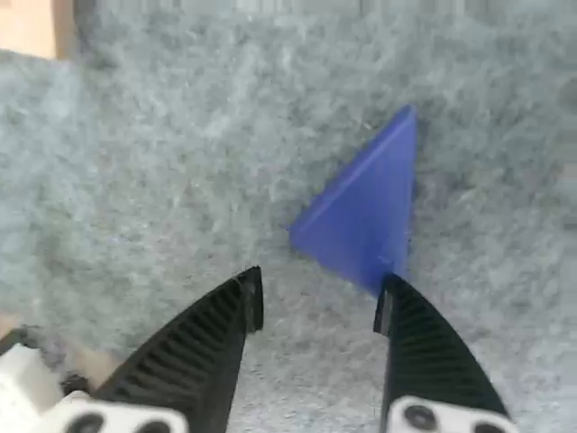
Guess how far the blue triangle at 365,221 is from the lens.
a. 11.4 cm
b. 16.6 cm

a. 11.4 cm

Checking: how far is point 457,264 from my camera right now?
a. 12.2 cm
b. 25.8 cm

a. 12.2 cm

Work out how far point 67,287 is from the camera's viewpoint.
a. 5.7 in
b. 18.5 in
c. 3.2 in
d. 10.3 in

a. 5.7 in

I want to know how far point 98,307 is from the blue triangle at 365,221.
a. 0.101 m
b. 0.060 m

a. 0.101 m

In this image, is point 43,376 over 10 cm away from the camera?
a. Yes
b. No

a. Yes

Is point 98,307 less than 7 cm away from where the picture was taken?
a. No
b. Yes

a. No

